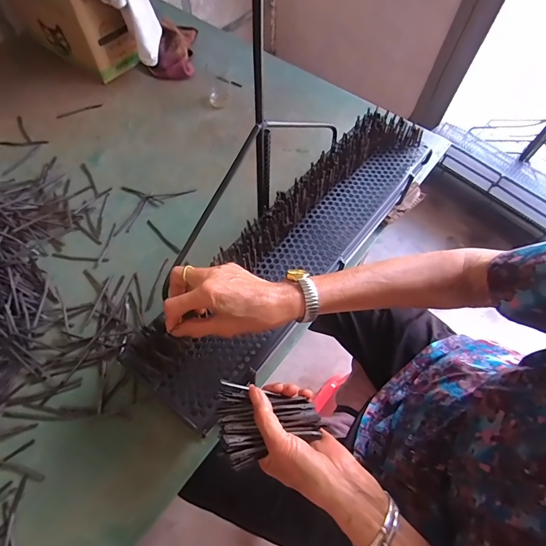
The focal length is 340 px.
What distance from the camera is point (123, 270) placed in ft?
1.922

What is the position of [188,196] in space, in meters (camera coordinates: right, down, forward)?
(-0.165, -0.149, 0.670)

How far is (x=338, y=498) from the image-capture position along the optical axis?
30.1 cm

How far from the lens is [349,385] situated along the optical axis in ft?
2.141

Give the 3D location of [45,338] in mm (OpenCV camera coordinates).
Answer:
(-342, 98, 515)

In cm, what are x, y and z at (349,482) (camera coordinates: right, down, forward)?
(7.0, 19.1, 31.0)

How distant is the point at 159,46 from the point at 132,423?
2.708 feet

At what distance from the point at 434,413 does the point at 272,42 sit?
2.247 metres

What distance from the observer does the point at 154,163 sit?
0.727 m

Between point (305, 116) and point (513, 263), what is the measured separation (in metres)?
0.786

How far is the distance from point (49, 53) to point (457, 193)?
4.698 feet

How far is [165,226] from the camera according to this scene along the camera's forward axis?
0.636 meters

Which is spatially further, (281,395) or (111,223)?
(111,223)

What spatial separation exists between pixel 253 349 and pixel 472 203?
1338mm

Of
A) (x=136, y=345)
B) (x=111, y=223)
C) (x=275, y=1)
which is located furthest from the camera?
(x=275, y=1)

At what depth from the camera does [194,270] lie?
15.17 inches

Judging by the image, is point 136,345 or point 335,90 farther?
point 335,90

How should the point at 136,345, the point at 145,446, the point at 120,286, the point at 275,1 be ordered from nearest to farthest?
the point at 136,345 < the point at 145,446 < the point at 120,286 < the point at 275,1

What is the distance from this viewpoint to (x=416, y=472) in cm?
39.0

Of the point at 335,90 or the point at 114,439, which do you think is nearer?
the point at 114,439

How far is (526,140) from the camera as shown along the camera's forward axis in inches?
54.96

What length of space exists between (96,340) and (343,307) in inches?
14.74

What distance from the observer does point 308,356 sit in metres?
1.127
